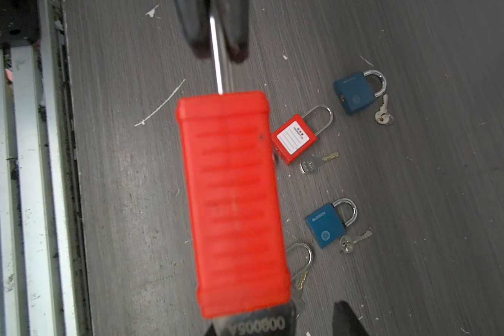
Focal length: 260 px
**Question:** Ranking the objects by how close they appear to the image's bottom edge, closest first, does the key at (310, 164) rank above the blue padlock at (328, 228)?
**Answer:** no

**Question:** Treated as a south-up map, would the red padlock at (293, 137) lie to the north of the blue padlock at (328, 228)?
**Answer:** no

**Question:** With pixel x increasing to the right, is the image centre's x minus the blue padlock at (328, 228)'s x-coordinate negative or positive?
**Answer:** negative

**Question:** If the arm reached for the image centre instead of the blue padlock at (328, 228), which way would it be off from the blue padlock at (328, 228), right or left?
**Answer:** left

